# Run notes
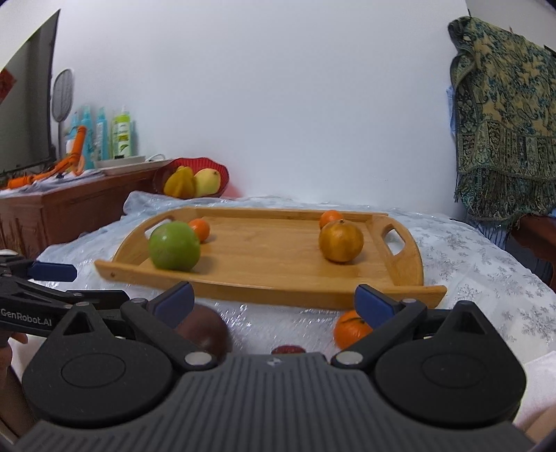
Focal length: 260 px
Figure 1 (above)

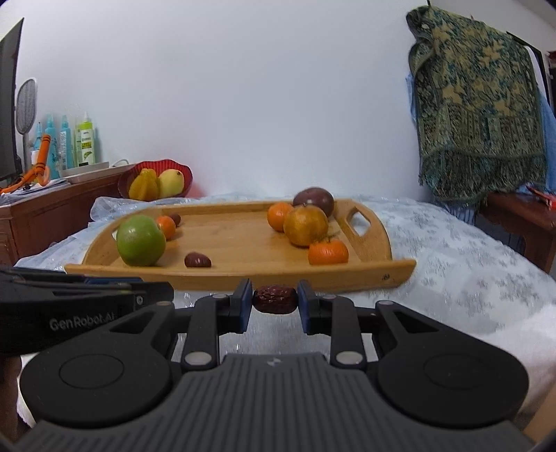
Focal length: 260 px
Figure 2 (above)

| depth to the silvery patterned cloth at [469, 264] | 0.244 meters |
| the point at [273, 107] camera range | 0.710 meters |
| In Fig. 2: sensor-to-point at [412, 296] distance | 0.205 meters |
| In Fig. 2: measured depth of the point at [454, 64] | 0.509 meters |
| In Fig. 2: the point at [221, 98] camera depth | 0.710 meters |
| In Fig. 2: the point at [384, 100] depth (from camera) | 0.673 meters |
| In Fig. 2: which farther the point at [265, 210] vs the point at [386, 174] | the point at [386, 174] |
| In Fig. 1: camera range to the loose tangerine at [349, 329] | 0.168 meters |
